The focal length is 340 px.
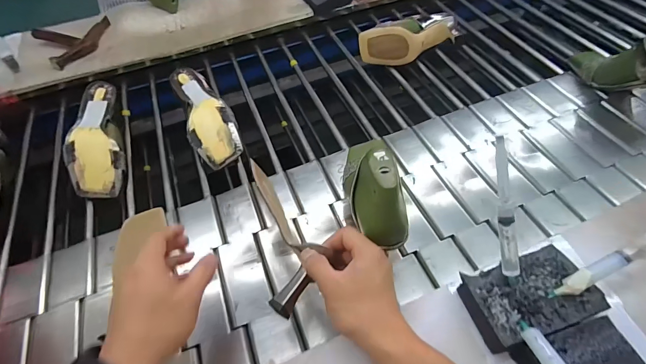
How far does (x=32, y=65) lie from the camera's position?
75.3 cm

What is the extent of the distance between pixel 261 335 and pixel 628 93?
2.660ft

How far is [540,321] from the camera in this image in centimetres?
34.5

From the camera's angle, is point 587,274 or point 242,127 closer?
point 587,274

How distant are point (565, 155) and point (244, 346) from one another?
0.604 meters

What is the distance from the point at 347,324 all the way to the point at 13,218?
605mm

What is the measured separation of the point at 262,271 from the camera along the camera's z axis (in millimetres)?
490

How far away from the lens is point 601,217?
0.480 m

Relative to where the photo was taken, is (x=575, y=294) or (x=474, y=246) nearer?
(x=575, y=294)

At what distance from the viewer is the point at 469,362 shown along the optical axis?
1.182 ft

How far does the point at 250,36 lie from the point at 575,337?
851 millimetres

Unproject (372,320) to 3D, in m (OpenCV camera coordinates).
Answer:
(0.047, 0.131, 0.316)

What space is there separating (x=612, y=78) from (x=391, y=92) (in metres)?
0.527

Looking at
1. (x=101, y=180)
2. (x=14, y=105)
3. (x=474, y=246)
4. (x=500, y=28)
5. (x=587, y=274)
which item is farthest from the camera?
(x=500, y=28)

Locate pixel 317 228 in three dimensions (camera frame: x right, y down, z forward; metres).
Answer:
(-0.009, 0.073, 0.524)

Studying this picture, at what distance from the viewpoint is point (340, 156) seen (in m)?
0.601

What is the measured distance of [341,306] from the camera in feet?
1.074

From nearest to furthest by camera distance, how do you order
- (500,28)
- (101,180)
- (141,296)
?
1. (141,296)
2. (101,180)
3. (500,28)

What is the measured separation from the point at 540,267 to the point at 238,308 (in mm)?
375

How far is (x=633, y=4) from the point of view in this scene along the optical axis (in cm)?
96.5

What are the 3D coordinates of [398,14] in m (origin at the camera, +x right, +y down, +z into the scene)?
(0.204, -0.450, 0.902)

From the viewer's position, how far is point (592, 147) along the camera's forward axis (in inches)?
23.67

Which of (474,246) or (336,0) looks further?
(336,0)
